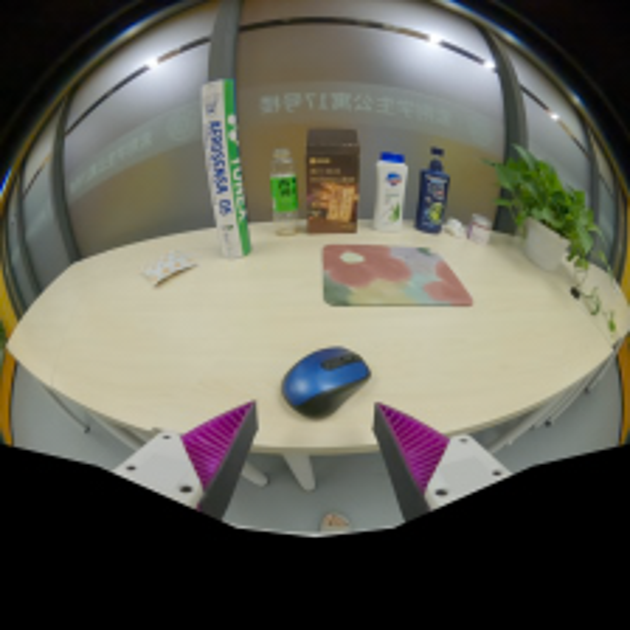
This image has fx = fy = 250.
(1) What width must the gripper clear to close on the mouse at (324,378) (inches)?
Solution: 2.9 in
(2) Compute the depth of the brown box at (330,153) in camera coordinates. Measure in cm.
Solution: 44.0 cm
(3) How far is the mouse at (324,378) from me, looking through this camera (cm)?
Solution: 21.9 cm
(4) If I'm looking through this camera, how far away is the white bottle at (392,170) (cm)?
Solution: 47.4 cm
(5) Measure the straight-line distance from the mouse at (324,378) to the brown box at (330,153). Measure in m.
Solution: 0.457 m
